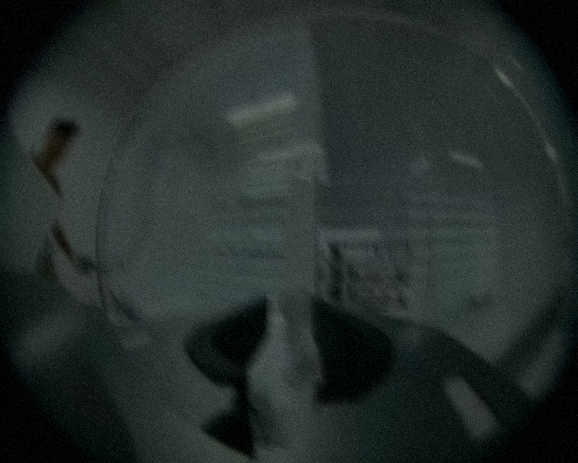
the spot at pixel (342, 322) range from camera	7 cm.
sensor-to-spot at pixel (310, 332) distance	11 cm.
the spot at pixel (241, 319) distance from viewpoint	7 cm.
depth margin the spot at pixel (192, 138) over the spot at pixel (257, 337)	13 cm.
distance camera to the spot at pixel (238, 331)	6 cm.
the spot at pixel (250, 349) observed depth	7 cm.
